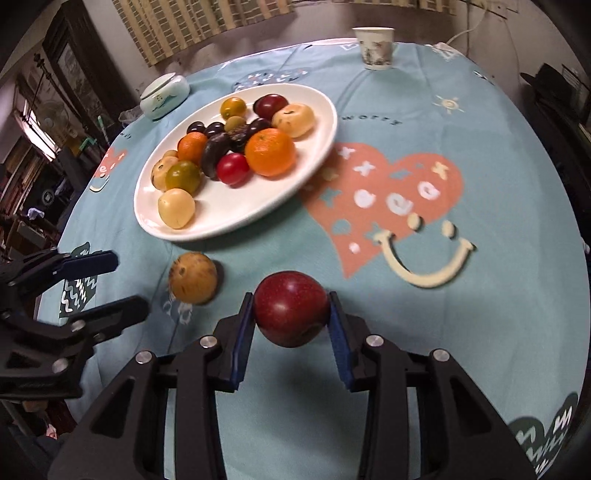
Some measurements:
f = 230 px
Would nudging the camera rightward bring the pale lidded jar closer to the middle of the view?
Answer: No.
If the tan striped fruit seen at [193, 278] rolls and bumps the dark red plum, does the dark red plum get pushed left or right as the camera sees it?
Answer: Right.
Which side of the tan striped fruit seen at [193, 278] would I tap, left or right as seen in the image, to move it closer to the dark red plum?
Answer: Left.
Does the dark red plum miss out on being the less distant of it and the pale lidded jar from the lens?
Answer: No.
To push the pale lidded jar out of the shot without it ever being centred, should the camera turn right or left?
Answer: Right.
